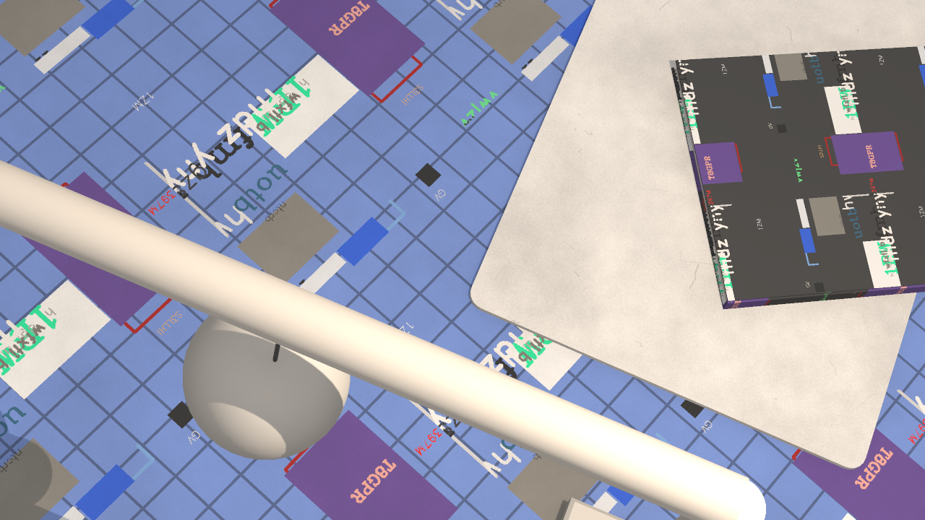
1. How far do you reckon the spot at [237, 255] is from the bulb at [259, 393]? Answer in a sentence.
The straight-line distance between the spot at [237, 255] and the bulb at [259, 393] is 11.7 inches.
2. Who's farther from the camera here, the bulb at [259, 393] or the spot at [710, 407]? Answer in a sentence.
Between the bulb at [259, 393] and the spot at [710, 407], the more distant from the lens is the spot at [710, 407].
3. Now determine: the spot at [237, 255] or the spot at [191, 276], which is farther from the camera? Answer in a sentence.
In terms of distance to the camera, between the spot at [237, 255] and the spot at [191, 276] the larger belongs to the spot at [237, 255].
